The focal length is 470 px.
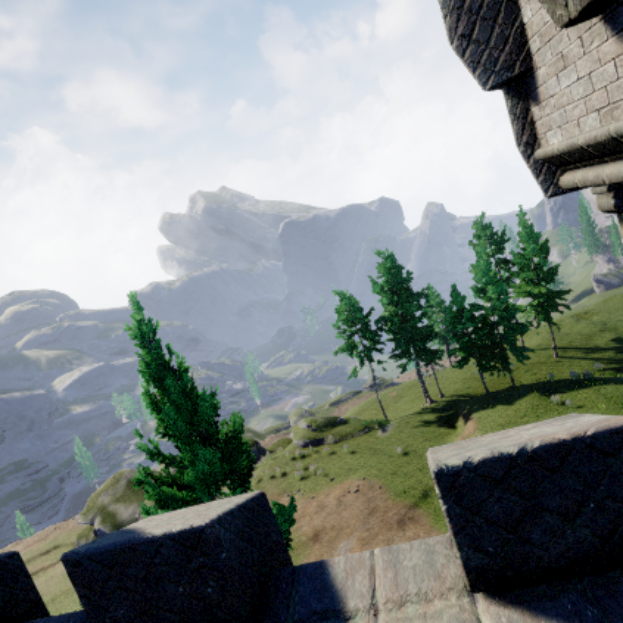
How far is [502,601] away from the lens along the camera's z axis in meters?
3.24

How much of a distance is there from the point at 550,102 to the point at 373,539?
82.4 ft

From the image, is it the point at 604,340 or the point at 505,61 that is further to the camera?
the point at 604,340

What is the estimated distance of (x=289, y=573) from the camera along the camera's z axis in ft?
13.6

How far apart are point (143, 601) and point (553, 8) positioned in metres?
5.47

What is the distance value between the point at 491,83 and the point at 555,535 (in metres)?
4.47

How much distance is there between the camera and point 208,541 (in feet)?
11.4

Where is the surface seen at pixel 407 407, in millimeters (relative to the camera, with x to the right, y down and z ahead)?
(8625, 8821, 43504)

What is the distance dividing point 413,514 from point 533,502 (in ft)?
85.5

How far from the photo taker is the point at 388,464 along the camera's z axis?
1288 inches

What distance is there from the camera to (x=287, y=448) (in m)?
42.1

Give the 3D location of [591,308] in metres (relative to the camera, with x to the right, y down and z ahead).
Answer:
(29.92, -0.23, 52.19)

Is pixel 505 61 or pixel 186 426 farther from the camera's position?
pixel 186 426

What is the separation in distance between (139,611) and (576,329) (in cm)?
5087

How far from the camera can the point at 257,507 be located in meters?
4.38

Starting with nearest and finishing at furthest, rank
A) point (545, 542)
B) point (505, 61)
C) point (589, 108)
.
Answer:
point (545, 542) → point (589, 108) → point (505, 61)

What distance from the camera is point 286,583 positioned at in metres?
4.02

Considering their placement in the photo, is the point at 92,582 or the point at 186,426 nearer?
the point at 92,582

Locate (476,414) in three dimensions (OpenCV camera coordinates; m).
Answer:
(11.33, 7.20, 33.19)

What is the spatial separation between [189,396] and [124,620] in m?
6.88

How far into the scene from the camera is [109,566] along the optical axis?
3.61 metres

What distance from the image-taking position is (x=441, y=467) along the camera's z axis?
3228 mm

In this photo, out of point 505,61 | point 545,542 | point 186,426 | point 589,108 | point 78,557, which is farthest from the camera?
point 186,426
